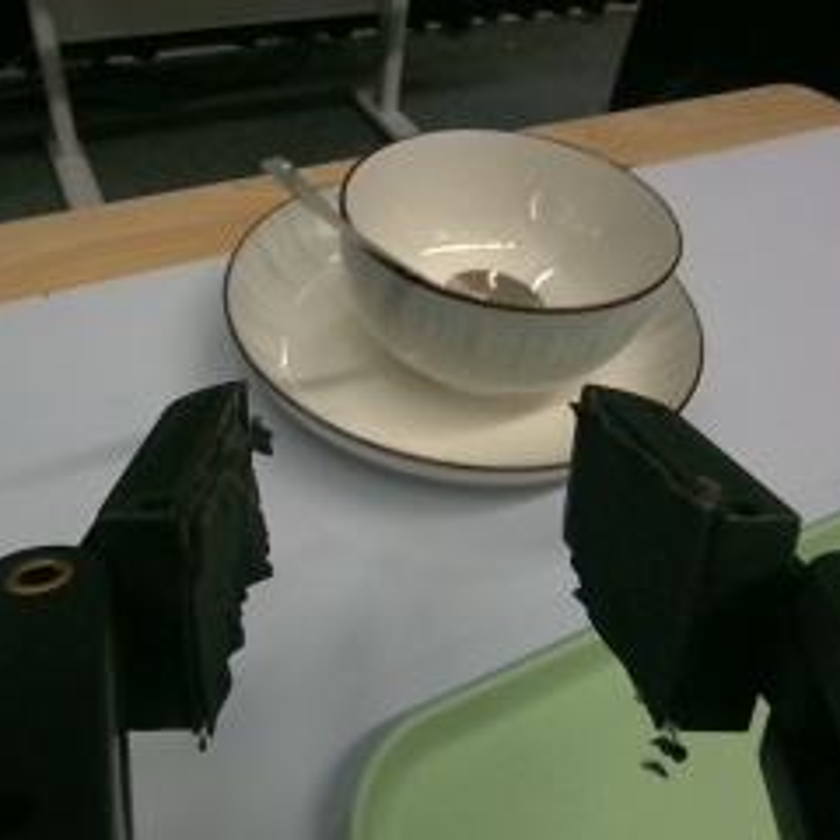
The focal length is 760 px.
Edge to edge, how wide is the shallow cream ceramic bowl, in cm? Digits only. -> 10.6
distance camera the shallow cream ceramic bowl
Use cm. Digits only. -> 29.5
